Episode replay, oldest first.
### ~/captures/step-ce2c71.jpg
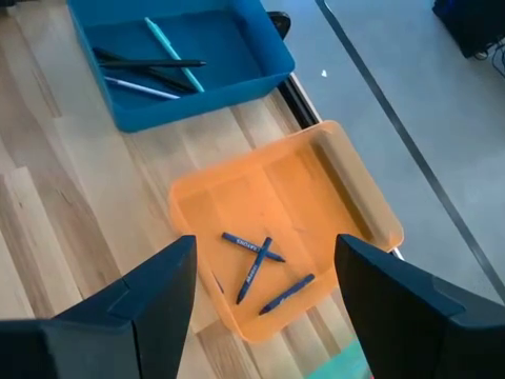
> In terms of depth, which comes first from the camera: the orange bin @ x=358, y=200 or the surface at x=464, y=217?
orange bin @ x=358, y=200
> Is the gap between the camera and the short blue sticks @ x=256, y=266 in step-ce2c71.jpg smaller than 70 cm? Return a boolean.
true
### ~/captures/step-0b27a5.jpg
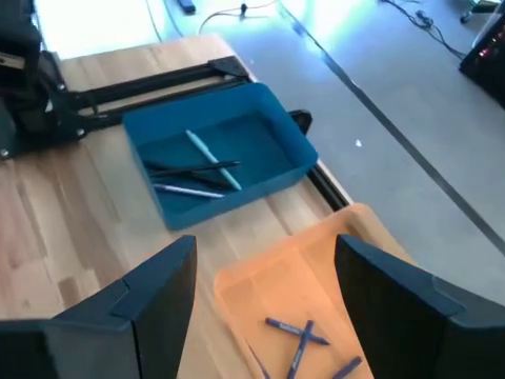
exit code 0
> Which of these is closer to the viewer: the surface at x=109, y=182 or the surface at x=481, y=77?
surface at x=109, y=182
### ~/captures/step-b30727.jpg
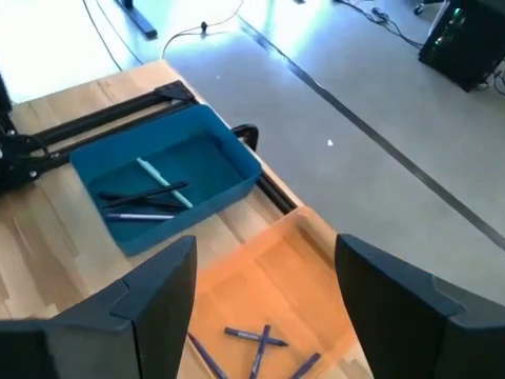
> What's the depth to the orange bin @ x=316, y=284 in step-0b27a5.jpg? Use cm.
49
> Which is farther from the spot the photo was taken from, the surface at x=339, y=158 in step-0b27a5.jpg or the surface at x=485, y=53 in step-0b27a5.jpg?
surface at x=485, y=53 in step-0b27a5.jpg
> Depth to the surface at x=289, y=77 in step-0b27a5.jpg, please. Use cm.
213
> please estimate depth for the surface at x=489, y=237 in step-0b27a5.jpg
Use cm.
176
